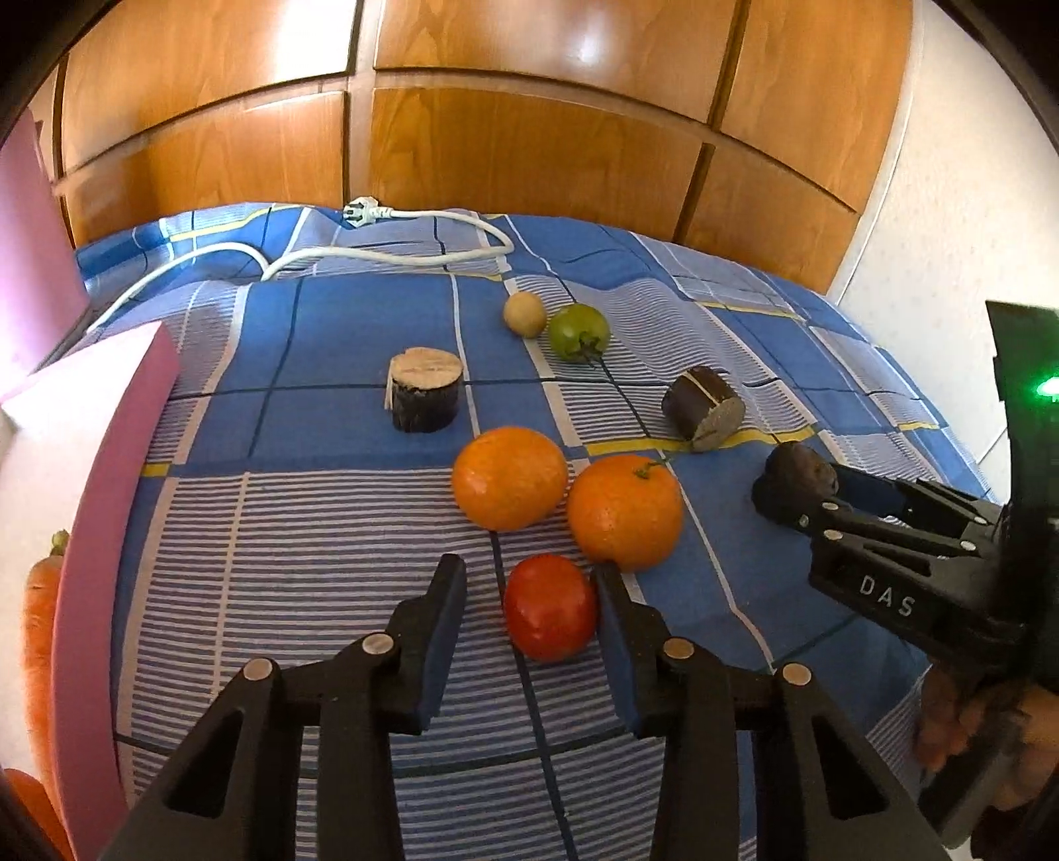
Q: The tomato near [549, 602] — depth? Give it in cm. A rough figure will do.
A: 10
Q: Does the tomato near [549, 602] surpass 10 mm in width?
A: Yes
